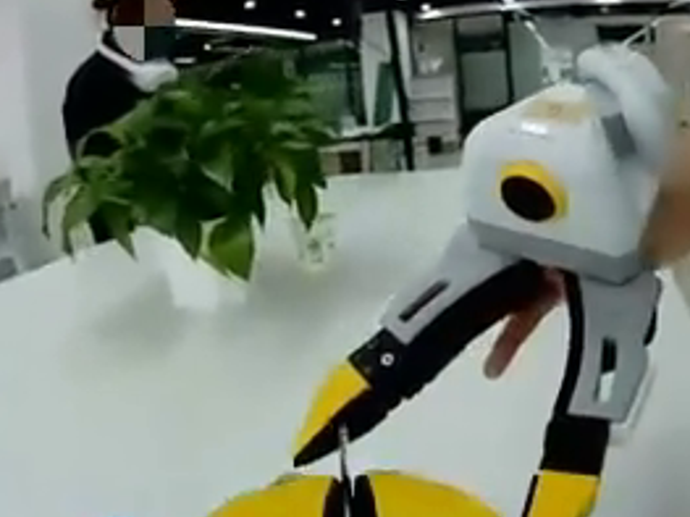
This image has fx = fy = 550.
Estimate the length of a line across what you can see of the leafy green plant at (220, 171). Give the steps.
True span ≈ 31.2 cm
Opposite edges: (120, 240), (317, 105)
Span in the image = √((317 - 120)² + (240 - 105)²) = 239 px
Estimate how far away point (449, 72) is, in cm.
547.5
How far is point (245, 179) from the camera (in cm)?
64.5
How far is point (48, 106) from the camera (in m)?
2.82
